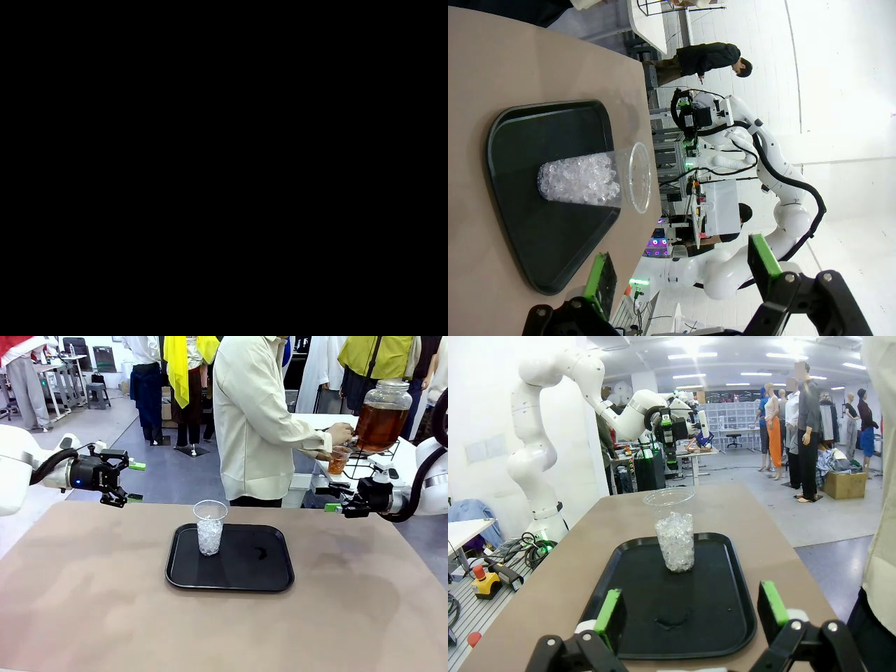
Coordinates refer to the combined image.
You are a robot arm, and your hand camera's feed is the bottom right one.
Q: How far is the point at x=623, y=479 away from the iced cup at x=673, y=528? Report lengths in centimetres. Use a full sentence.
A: Going straight from the point at x=623, y=479 to the iced cup at x=673, y=528 covers 314.9 centimetres.
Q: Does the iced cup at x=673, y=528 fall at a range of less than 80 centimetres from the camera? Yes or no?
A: yes
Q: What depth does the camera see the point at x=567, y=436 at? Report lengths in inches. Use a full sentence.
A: From the lens, the point at x=567, y=436 is about 67.5 inches away.
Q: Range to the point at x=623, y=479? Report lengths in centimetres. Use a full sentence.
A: In camera coordinates, the point at x=623, y=479 has a depth of 346.5 centimetres.
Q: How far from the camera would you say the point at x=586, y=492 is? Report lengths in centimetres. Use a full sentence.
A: The camera sees the point at x=586, y=492 at a depth of 186.6 centimetres.
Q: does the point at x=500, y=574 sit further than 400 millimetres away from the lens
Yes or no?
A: yes
